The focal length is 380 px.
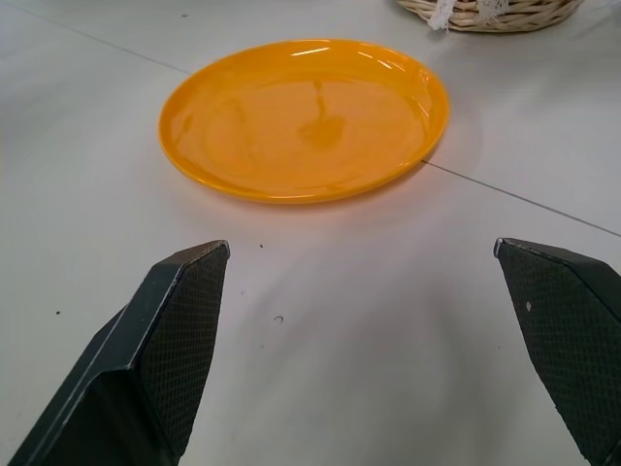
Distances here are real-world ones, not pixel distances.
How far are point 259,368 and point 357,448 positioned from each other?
0.050 metres

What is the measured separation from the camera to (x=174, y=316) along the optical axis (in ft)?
0.223

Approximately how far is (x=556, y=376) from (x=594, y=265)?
2.4 cm

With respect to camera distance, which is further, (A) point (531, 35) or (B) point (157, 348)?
(A) point (531, 35)

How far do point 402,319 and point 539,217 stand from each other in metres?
0.109

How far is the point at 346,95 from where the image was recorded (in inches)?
12.03

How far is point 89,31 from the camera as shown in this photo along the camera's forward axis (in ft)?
1.470

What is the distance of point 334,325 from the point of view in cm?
17.7

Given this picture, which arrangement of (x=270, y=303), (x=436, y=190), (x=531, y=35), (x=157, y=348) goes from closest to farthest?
(x=157, y=348) < (x=270, y=303) < (x=436, y=190) < (x=531, y=35)

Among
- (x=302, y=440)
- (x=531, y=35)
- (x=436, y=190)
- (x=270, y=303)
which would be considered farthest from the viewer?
(x=531, y=35)

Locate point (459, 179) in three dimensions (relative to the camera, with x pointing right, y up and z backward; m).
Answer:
(0.098, 0.034, -0.243)

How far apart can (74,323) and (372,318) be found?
145 mm

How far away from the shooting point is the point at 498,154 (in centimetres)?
25.5

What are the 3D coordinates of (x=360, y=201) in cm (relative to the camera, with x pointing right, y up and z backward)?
(3.3, 1.9, -23.3)

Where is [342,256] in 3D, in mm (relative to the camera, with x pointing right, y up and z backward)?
(19, -13, -205)

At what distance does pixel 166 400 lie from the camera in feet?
0.210

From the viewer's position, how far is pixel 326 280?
0.195m

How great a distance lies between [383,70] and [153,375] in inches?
12.03

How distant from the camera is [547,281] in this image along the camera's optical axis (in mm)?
81

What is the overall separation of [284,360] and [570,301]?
4.65 inches

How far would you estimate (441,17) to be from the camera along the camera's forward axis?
347 mm

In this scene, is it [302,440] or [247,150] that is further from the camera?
[247,150]

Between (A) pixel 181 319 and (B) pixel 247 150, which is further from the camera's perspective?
(B) pixel 247 150
